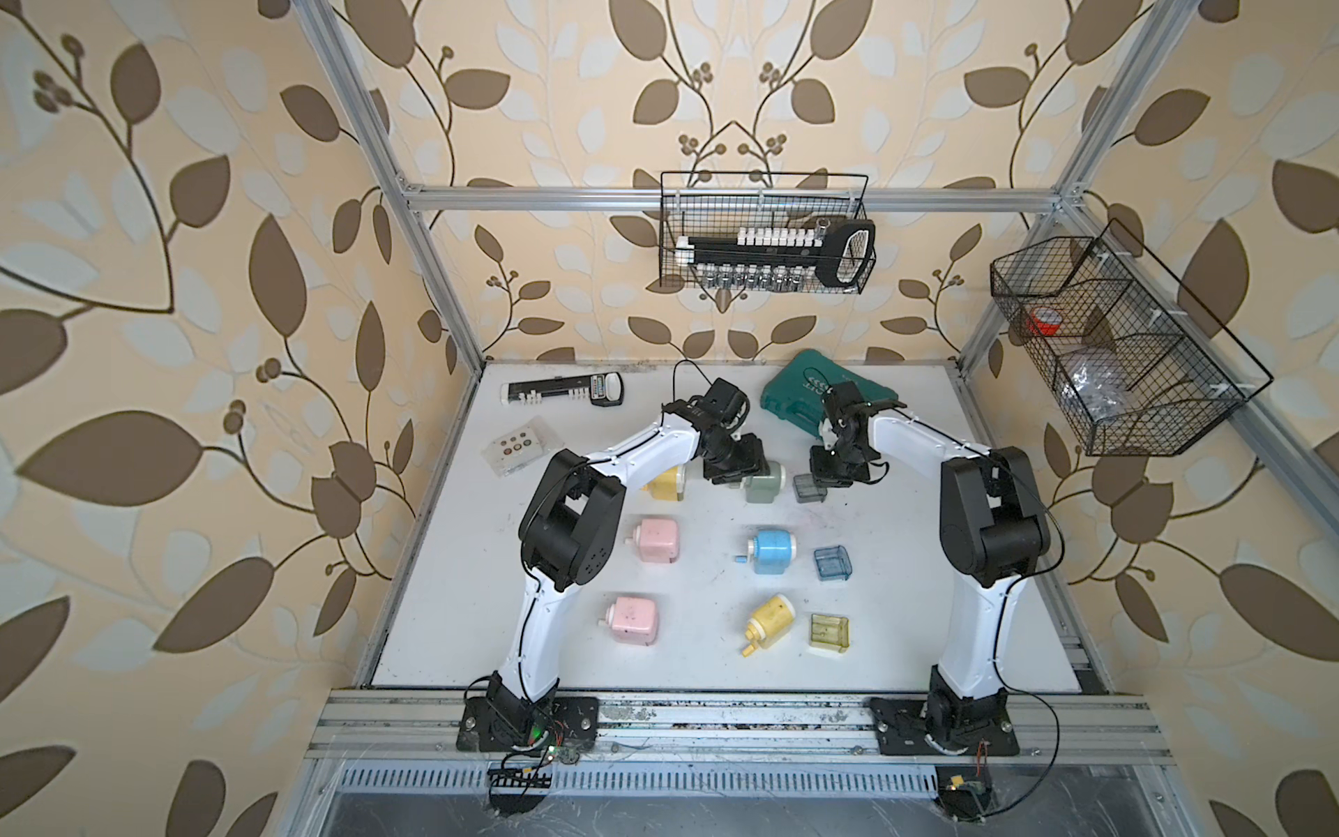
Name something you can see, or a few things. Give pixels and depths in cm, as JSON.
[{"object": "blue clear sharpener tray", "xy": [833, 563], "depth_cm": 92.0}, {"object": "green pencil sharpener", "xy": [761, 489], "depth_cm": 95.6}, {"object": "clear grey sharpener tray", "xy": [807, 493], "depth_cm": 100.0}, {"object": "blue pencil sharpener", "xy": [769, 551], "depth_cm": 85.0}, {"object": "green plastic tool case", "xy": [809, 386], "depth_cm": 111.3}, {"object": "clear plastic bag in basket", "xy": [1096, 385], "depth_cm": 71.2}]
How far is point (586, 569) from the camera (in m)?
0.56
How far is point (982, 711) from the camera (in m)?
0.65
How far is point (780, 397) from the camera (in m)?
1.11
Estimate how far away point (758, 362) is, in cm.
126.1
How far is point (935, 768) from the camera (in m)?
0.72
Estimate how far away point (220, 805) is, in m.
0.61
